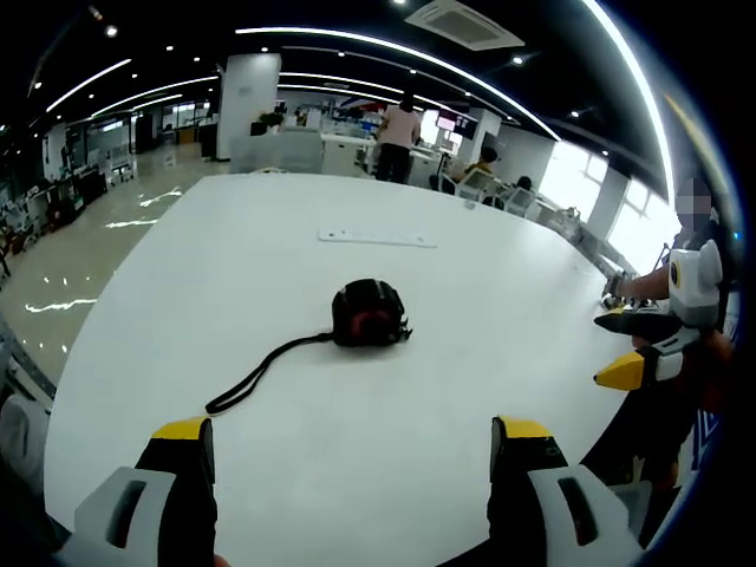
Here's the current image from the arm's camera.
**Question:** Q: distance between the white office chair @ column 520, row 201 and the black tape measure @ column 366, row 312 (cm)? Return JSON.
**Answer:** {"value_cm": 400.8}

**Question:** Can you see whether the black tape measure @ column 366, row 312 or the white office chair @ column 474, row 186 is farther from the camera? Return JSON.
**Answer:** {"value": "white office chair"}

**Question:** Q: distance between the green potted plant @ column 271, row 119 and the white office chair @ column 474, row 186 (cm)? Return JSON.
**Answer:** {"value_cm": 308.8}

